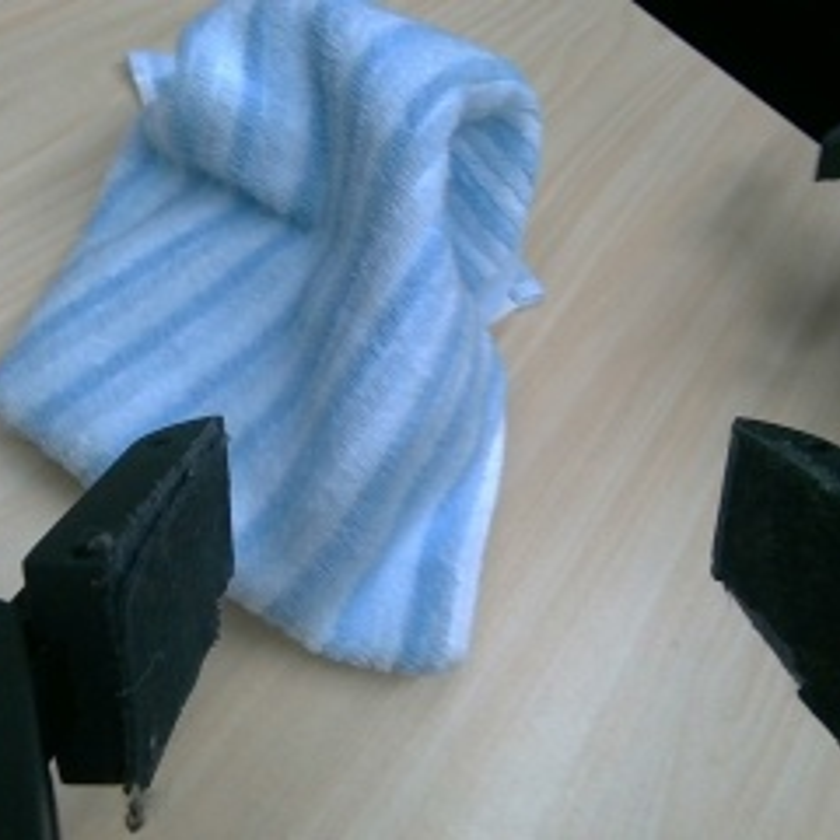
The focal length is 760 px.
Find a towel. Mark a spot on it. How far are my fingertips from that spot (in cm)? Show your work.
Where the fingertips would meet: at (474, 470), depth ≈ 11.4 cm
Towel: at (313, 295), depth ≈ 19.5 cm
Forward = object depth - fingertip depth = 19.5 - 11.4 = 8.1 cm
Right of the fingertips ≈ -3.4 cm
Down from the fingertips ≈ -3.9 cm
Total distance = √(forward² + right² + down²) = √(8.1² + (-3.4)² + (-3.9)²) = 9.6 cm
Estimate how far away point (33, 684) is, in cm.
6.0
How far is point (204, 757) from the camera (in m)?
0.183
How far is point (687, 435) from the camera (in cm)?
28.0
